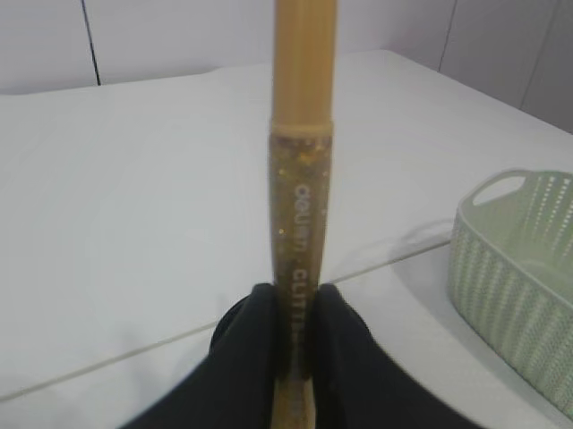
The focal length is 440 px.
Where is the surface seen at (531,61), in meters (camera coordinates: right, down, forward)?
(0.660, -0.377, 1.204)

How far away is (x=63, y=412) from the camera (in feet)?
0.965

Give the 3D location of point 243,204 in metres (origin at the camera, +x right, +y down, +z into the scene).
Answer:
(-0.049, 0.005, 0.494)

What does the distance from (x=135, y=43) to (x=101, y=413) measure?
0.649 m

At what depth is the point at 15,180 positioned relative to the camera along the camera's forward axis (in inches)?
20.44

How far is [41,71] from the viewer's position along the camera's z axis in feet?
2.413

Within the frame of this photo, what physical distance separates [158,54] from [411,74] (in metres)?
0.478

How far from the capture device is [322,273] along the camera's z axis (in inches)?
16.04

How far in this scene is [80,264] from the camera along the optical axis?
0.410 metres

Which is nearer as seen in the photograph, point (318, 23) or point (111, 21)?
point (318, 23)

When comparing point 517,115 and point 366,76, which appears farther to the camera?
point 366,76

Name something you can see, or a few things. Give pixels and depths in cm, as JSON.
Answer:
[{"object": "glue", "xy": [303, 178], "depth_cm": 9.3}]

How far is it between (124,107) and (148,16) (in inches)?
7.07

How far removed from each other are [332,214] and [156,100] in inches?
15.79

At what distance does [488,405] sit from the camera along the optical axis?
30.5cm

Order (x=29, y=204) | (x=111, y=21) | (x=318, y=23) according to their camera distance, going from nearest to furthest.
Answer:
(x=318, y=23)
(x=29, y=204)
(x=111, y=21)

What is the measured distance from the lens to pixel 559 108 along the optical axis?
1223mm

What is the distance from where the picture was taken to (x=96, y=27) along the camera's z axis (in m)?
0.733
